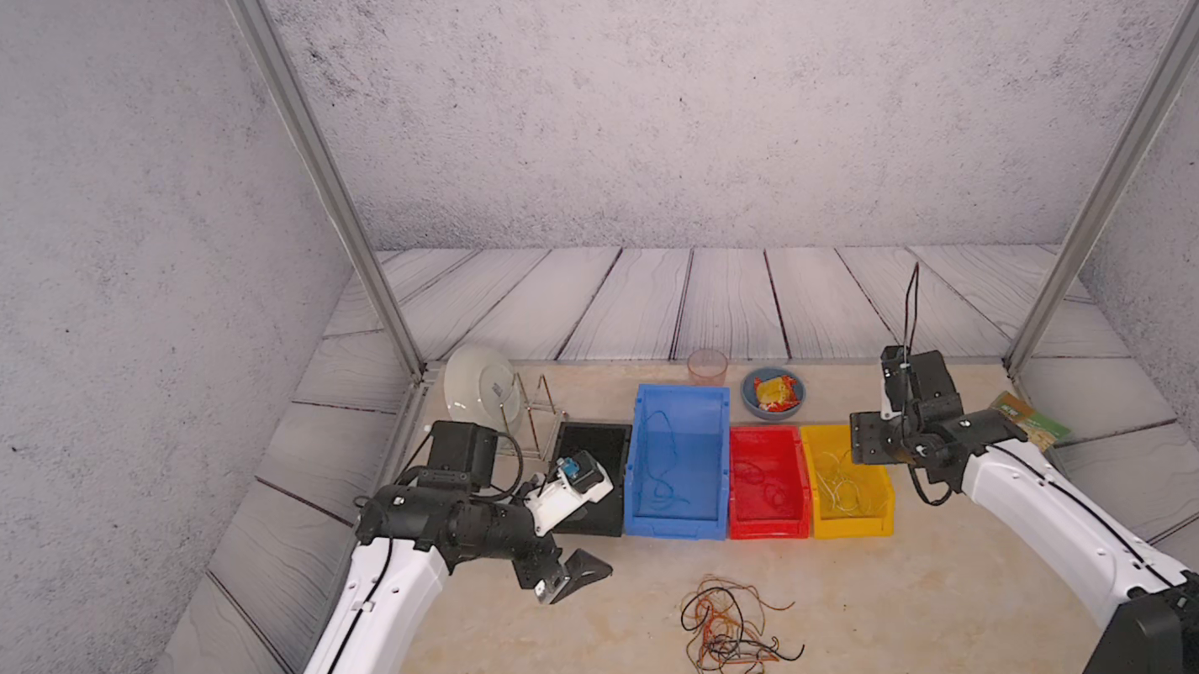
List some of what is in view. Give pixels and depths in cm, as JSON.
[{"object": "tangled cable bundle", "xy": [723, 618], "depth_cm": 88.2}, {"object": "blue cable", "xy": [673, 438], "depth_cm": 110.9}, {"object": "red yellow snack packet", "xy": [776, 393], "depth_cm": 113.3}, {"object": "pink plastic cup", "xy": [710, 368], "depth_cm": 115.3}, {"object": "blue bowl", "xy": [763, 373], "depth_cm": 116.2}]
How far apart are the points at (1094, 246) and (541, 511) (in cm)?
97.8
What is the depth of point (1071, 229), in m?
1.04
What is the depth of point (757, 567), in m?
0.95
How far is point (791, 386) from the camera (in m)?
1.15
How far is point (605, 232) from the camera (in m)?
1.06
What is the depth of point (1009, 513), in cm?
55.9
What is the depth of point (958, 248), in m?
1.08
